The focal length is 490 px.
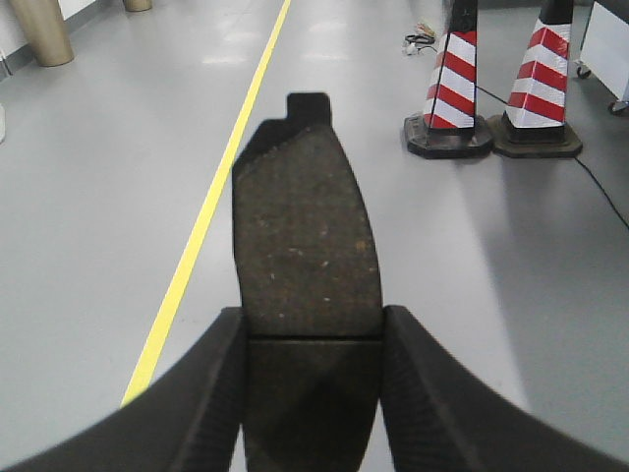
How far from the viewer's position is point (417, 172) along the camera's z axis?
2024mm

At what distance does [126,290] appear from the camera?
1.566 m

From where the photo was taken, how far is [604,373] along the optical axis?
4.064 ft

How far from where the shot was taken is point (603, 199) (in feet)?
5.899

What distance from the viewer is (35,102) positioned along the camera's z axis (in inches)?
113.65

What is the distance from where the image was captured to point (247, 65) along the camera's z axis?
311.9 centimetres

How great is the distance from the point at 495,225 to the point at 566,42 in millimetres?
796

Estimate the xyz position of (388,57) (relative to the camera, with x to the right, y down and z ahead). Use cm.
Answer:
(47.1, -104.1, 308.8)

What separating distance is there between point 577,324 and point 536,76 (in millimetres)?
1064

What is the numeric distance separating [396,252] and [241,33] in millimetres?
2653

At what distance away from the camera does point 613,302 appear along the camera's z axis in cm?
141.6

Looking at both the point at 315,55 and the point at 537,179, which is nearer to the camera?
the point at 537,179

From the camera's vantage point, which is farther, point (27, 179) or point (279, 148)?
point (27, 179)

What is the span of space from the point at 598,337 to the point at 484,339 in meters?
0.300

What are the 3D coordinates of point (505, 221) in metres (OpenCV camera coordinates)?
(0.679, -0.001, 1.737)

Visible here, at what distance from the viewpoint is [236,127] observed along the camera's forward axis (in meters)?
2.427

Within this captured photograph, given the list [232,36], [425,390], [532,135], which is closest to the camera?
[425,390]

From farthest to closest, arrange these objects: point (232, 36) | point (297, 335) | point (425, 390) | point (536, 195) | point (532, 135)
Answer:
point (232, 36)
point (532, 135)
point (536, 195)
point (297, 335)
point (425, 390)

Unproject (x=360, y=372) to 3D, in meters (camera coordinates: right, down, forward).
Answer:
(0.012, 0.039, 0.125)

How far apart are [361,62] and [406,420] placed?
3133mm

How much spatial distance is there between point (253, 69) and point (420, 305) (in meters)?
2.115

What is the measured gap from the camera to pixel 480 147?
6.732 feet
